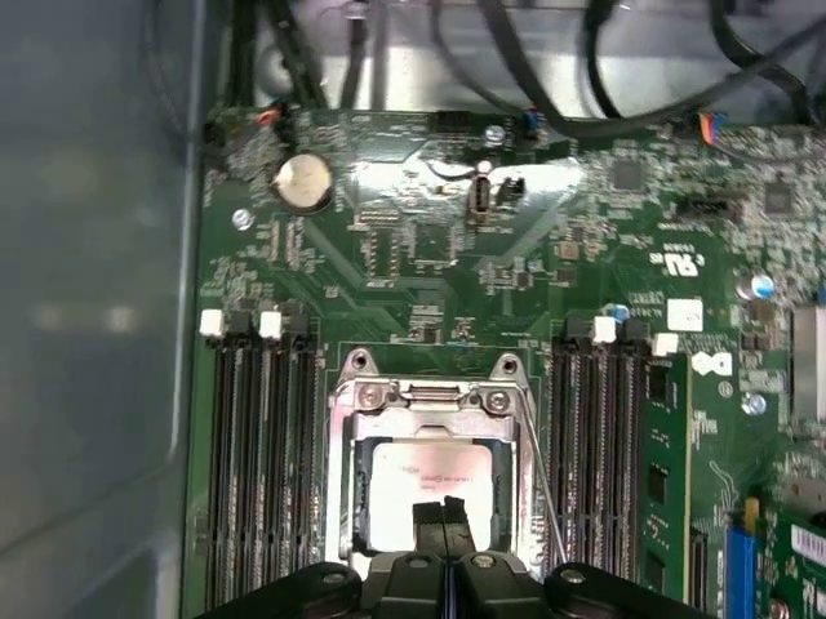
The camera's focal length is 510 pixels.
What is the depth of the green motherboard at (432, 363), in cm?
19.2
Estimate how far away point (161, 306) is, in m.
0.17
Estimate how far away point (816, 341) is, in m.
0.18
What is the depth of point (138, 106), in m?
0.15
